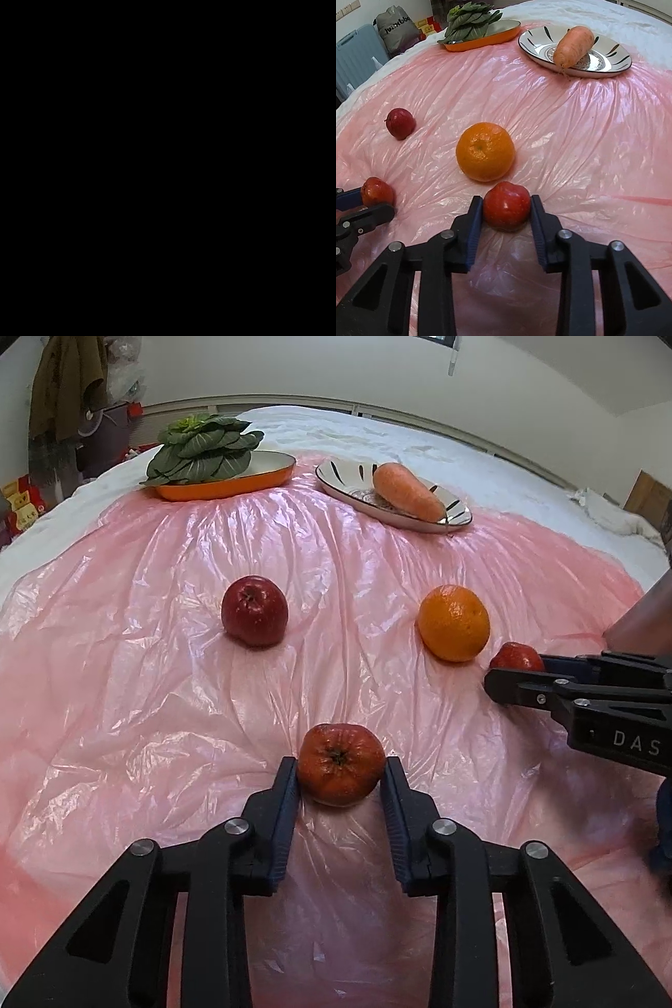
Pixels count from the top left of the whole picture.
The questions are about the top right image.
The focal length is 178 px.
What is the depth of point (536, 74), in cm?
20.3
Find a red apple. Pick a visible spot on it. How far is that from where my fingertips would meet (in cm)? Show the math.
Where the fingertips would meet: at (506, 203), depth: about 12.9 cm
Red apple: at (506, 209), depth: about 10.1 cm
Ahead = object depth - fingertip depth = 10.1 - 12.9 = -2.8 cm
Right of the fingertips: about -0.1 cm
Down from the fingertips: about -0.4 cm
Total distance = sqrt(ahead^2 + right^2 + down^2) = sqrt((-2.8)^2 + (-0.1)^2 + (-0.4)^2) = 2.8 cm
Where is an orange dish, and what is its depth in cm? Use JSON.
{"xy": [499, 36], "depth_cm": 26.6}
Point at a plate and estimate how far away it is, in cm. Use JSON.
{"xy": [614, 60], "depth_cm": 21.8}
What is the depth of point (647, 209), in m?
0.10
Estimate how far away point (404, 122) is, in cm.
16.3
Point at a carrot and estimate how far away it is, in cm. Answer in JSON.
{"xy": [574, 45], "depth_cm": 18.5}
